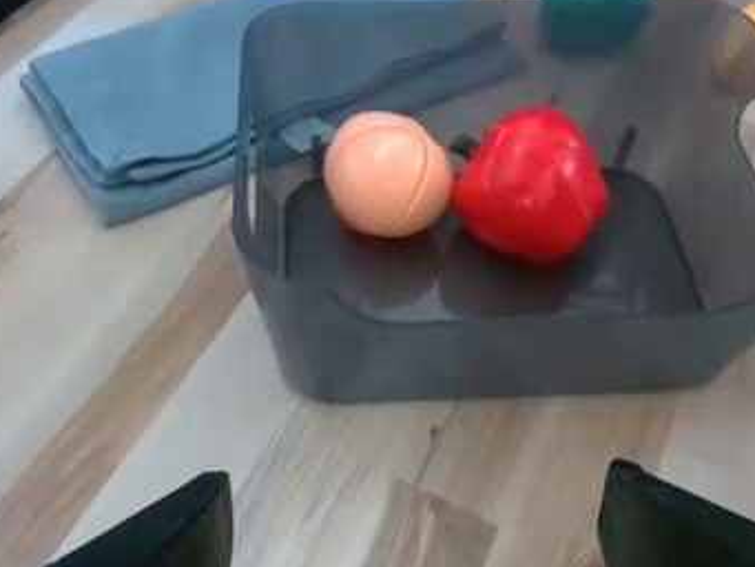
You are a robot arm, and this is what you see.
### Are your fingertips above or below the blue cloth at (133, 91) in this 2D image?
below

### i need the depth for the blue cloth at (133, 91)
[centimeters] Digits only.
35.1

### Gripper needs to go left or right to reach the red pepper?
right

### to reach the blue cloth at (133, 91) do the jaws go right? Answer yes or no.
no

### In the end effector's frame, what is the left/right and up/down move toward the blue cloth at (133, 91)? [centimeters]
11.5 left / 6.6 up

